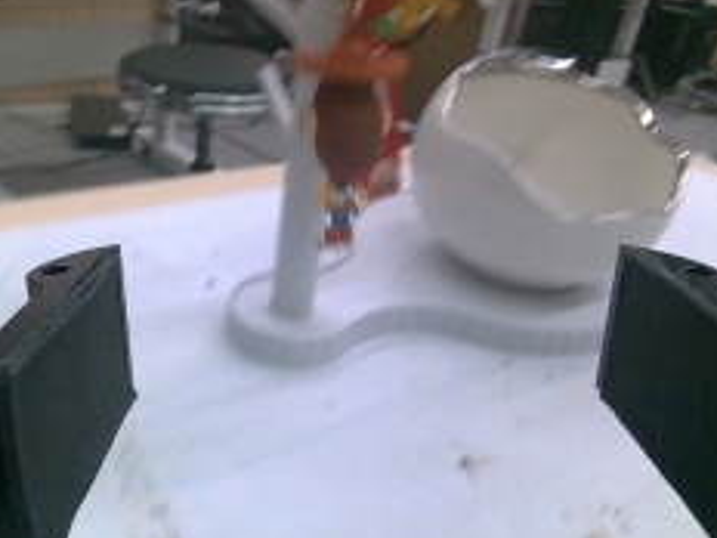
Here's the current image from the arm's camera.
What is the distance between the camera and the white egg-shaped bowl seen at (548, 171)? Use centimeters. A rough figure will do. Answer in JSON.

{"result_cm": 40}

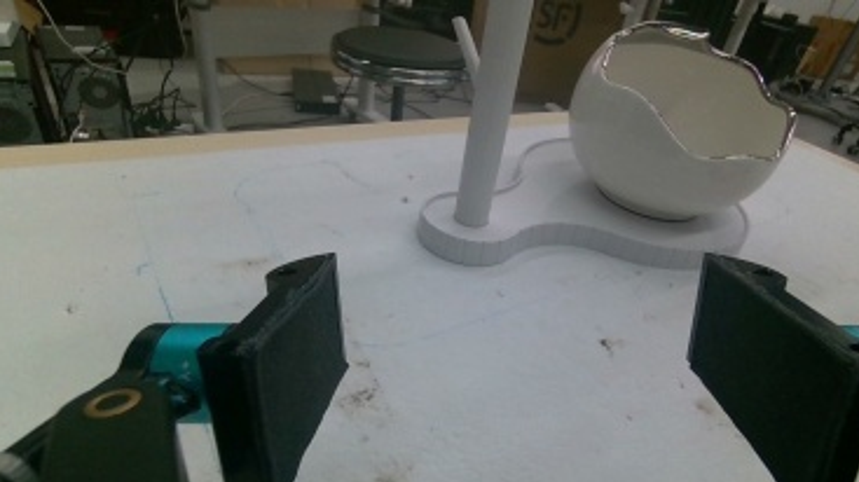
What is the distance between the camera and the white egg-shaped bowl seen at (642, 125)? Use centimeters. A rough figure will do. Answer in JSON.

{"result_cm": 29}

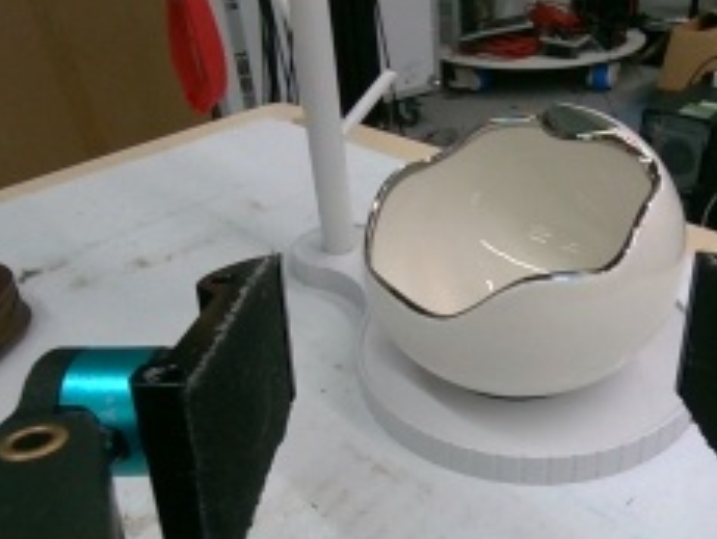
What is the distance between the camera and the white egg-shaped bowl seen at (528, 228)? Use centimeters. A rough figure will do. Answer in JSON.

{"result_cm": 33}

